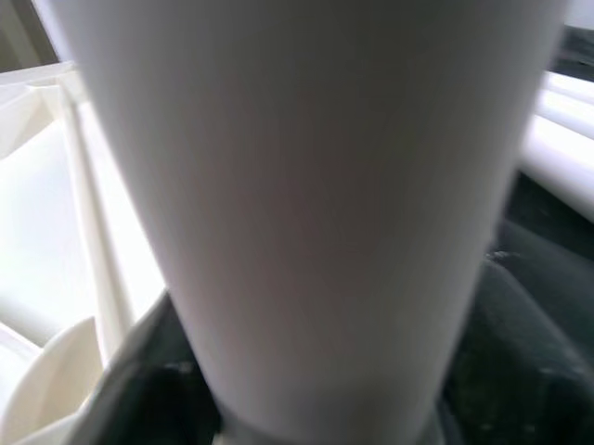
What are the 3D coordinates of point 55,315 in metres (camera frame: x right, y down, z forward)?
(-0.090, 0.036, 0.139)

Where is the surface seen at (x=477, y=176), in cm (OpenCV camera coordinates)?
(2.4, -0.6, 5.0)

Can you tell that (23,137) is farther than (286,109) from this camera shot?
Yes

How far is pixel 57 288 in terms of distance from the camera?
0.152m

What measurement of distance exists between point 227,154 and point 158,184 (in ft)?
0.043

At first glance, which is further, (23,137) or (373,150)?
(23,137)

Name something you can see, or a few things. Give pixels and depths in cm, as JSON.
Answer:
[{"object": "leg", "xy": [316, 185], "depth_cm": 4.7}]

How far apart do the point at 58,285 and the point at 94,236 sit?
0.111ft

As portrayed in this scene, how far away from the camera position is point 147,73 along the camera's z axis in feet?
0.149

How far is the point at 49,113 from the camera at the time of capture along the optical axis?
33.3cm

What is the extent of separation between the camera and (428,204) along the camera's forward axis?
0.161ft

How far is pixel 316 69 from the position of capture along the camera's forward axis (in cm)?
4.2

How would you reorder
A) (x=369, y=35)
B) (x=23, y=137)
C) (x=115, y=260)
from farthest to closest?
(x=23, y=137) → (x=115, y=260) → (x=369, y=35)

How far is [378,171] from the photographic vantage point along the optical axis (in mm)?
47

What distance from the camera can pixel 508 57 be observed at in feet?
0.141

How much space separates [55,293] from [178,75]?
142 mm

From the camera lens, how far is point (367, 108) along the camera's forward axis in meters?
0.043
